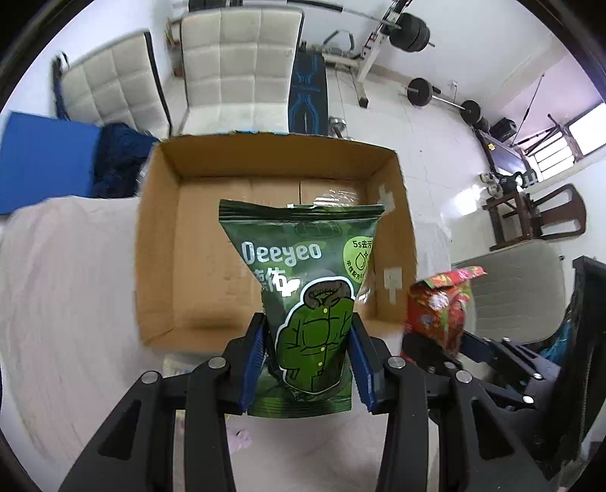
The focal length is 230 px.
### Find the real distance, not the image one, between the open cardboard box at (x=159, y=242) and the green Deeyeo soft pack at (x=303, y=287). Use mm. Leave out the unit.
258

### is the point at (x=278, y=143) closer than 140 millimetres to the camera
No

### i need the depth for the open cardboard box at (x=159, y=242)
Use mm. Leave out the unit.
260

